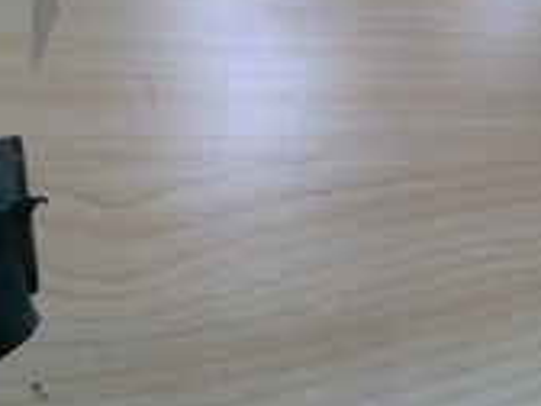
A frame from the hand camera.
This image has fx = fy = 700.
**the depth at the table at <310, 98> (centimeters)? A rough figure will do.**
about 24 cm

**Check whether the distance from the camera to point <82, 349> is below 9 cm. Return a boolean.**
false

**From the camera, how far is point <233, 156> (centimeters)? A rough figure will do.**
about 21 cm

